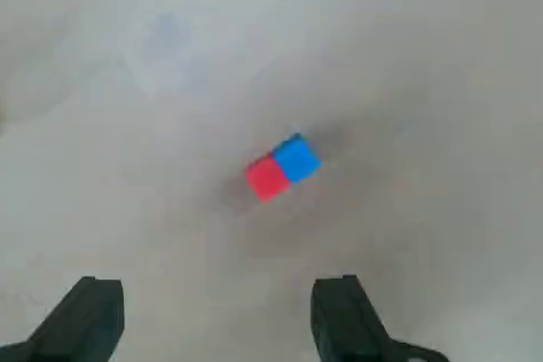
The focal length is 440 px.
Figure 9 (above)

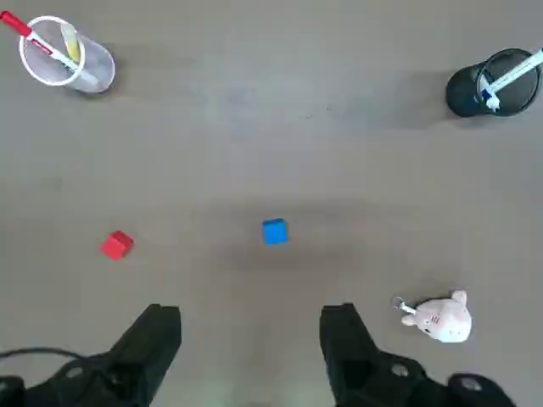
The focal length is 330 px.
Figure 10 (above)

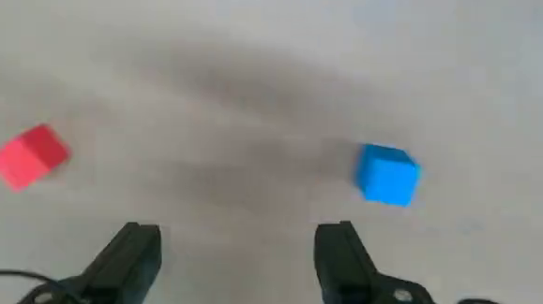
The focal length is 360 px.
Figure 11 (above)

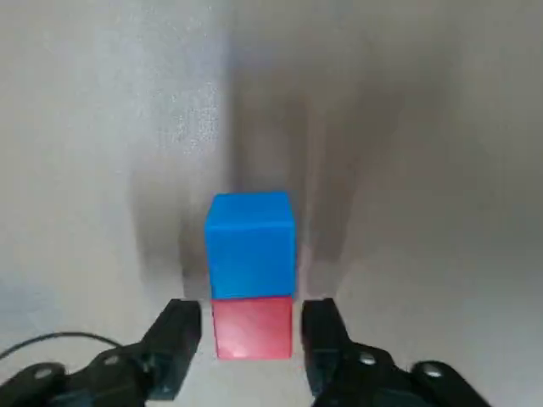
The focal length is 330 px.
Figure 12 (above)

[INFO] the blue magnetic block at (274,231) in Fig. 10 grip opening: 4.5 cm
